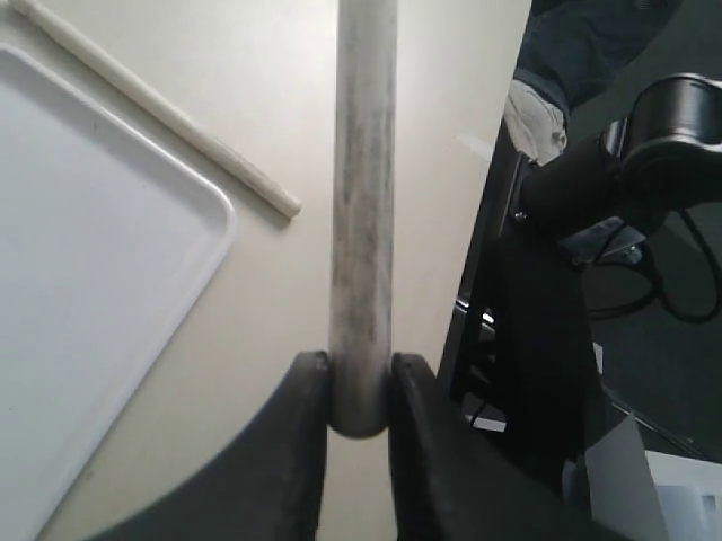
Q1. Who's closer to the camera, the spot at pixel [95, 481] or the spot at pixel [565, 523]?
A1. spot at pixel [565, 523]

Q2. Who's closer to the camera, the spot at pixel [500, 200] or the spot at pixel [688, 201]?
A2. spot at pixel [688, 201]

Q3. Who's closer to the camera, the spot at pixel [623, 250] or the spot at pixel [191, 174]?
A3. spot at pixel [191, 174]

